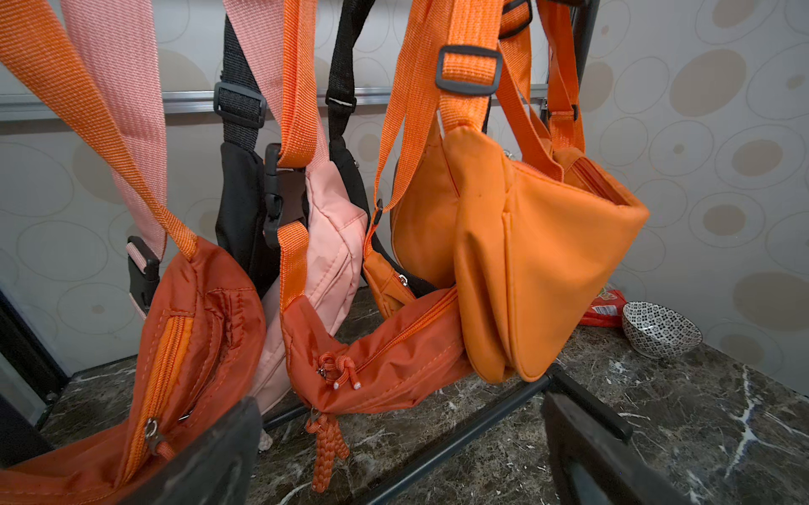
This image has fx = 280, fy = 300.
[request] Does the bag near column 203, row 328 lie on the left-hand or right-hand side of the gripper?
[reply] Left
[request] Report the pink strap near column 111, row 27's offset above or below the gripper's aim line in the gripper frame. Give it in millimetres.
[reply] Up 121 mm
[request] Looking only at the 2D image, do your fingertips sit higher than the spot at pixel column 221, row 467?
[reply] Yes
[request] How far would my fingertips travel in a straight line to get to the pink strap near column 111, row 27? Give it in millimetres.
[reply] 235 mm
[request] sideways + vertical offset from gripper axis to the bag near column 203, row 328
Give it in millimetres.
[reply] Left 141 mm, then down 49 mm
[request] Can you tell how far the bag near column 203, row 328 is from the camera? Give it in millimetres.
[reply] 201 mm
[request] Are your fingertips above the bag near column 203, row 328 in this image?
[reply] No
